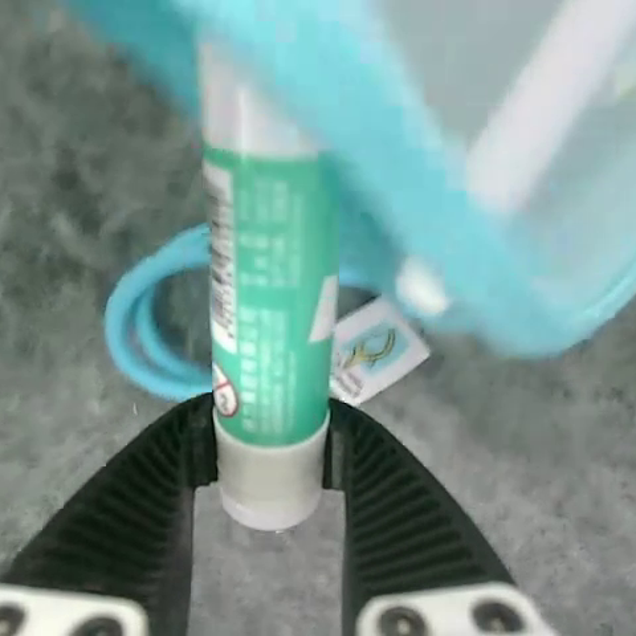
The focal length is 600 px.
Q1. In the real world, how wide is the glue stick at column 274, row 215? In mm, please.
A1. Something like 21 millimeters.

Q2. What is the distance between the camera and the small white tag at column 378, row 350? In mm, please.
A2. That's 168 millimeters.

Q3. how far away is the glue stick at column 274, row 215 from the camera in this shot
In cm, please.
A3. Roughly 9.1 centimeters.

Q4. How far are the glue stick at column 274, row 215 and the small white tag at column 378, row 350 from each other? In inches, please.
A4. Estimated: 3.3 inches.

